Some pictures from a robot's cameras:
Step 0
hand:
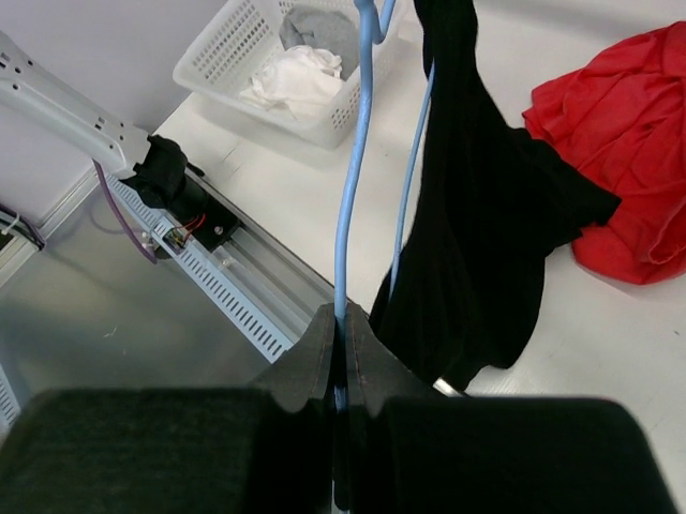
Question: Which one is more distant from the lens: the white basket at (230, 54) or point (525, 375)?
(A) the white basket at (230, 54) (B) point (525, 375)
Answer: A

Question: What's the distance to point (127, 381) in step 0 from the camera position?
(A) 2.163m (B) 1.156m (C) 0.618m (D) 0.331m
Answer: C

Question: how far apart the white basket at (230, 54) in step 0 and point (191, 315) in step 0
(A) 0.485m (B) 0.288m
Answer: A

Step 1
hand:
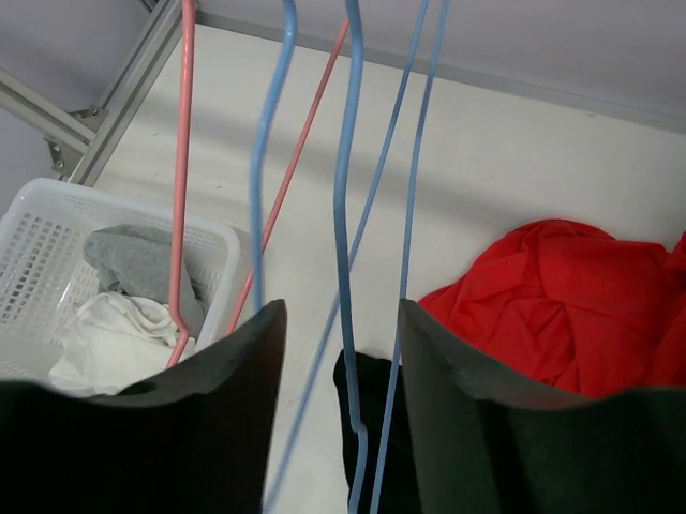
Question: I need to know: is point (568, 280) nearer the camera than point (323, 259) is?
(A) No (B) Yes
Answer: B

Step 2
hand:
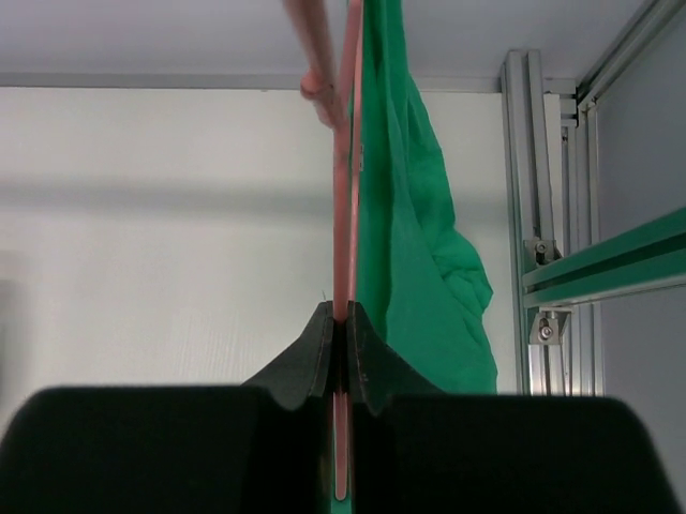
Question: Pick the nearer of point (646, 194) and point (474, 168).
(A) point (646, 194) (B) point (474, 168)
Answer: A

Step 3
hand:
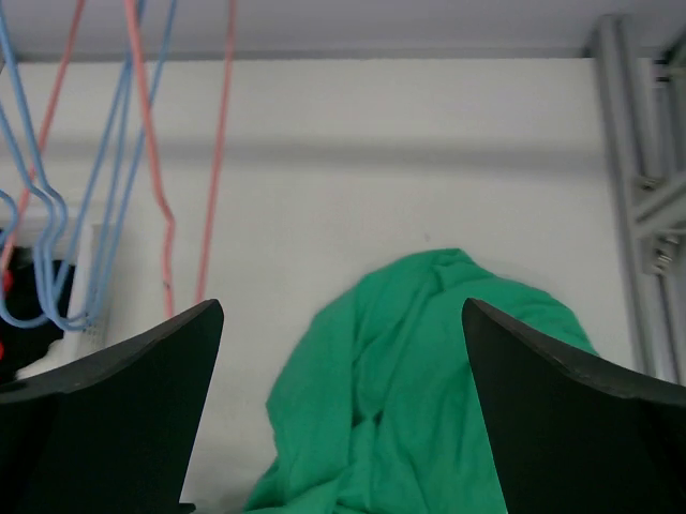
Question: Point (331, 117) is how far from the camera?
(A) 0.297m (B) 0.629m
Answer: B

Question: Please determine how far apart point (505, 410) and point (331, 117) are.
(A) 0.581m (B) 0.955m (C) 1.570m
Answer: A

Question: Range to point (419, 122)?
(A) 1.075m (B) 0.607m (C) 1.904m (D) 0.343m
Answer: B

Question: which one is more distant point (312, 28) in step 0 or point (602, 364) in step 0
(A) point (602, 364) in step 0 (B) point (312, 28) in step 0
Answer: B

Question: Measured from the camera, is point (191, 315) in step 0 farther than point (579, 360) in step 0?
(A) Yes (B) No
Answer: A

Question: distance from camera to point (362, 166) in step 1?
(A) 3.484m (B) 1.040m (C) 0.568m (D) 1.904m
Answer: C

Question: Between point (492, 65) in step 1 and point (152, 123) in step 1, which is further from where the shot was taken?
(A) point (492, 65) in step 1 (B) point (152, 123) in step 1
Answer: B

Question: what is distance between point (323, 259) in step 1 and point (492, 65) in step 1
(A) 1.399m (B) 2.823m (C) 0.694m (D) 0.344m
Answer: D

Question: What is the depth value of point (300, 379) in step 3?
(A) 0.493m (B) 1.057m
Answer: A

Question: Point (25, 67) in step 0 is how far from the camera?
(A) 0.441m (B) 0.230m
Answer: A

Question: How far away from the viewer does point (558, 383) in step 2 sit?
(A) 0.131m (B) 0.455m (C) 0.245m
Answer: B

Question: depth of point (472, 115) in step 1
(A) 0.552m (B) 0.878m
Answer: A

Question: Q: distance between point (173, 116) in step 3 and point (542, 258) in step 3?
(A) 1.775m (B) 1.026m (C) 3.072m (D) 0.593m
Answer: D

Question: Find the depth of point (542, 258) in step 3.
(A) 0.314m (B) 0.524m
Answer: B

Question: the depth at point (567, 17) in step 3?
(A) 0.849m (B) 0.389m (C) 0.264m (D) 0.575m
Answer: D

